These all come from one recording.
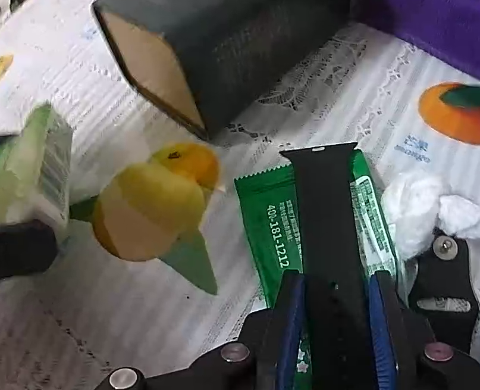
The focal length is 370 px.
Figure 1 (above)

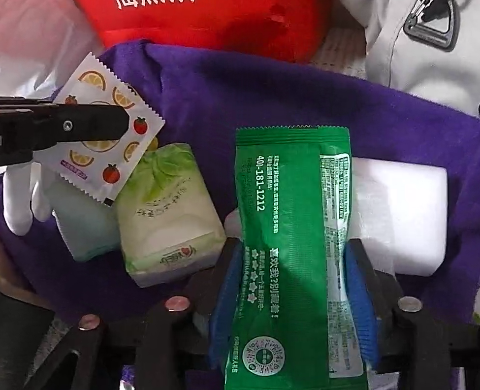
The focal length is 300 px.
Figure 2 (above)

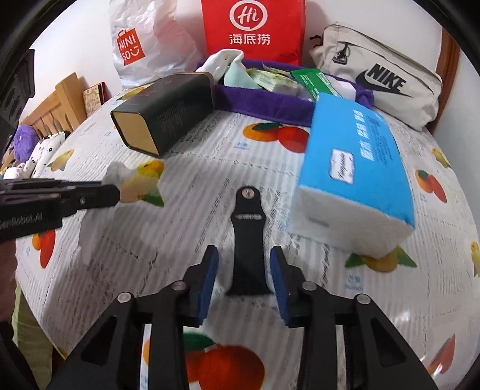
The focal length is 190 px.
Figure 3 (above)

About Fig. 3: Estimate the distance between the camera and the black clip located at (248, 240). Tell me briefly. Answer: Depth: 13.5 cm.
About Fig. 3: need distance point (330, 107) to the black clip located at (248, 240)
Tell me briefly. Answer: ~14.2 cm
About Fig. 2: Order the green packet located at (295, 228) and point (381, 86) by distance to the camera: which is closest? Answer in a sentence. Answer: It's the green packet located at (295, 228).
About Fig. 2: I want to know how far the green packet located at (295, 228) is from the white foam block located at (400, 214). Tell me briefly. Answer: 4.7 cm or so.
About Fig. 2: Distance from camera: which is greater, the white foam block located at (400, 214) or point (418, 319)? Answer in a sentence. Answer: I'd go with the white foam block located at (400, 214).
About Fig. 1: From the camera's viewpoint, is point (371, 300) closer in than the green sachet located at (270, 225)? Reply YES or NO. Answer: YES
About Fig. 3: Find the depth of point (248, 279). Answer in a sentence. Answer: Its depth is about 11.8 cm.
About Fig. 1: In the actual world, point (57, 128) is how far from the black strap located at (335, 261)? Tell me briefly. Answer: Roughly 12.9 cm.
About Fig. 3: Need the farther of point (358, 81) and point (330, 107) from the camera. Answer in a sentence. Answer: Point (358, 81) is the more distant one.
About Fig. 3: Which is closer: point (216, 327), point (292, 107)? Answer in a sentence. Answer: Point (216, 327) is closer to the camera.
